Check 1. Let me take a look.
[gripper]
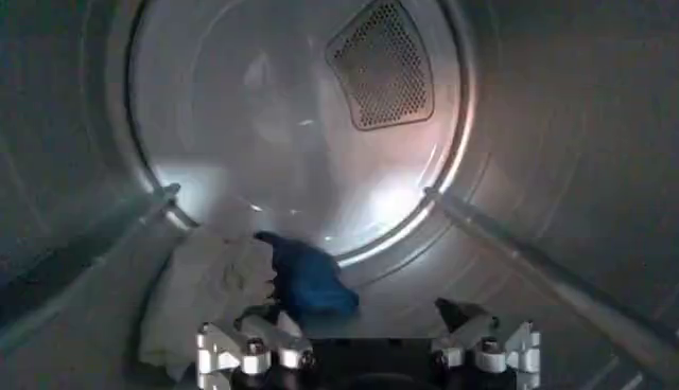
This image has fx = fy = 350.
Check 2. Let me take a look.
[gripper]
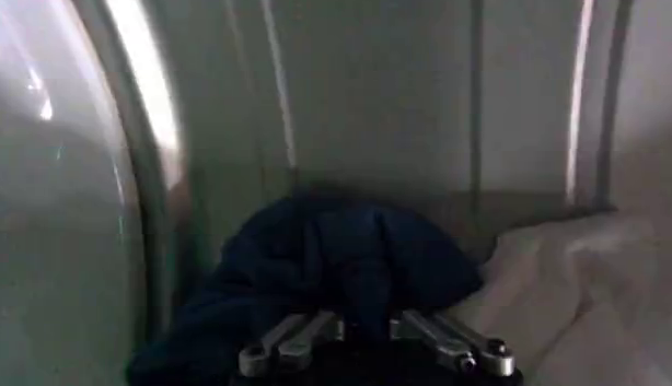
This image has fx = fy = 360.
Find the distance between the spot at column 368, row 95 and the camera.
180 millimetres.
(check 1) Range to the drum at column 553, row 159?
43 millimetres.
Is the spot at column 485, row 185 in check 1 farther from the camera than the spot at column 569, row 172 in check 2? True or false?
False.
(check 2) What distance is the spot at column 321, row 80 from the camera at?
179 millimetres.
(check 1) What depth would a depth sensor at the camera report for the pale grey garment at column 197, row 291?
42 millimetres.
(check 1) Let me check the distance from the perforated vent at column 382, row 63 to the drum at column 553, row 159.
29 millimetres.
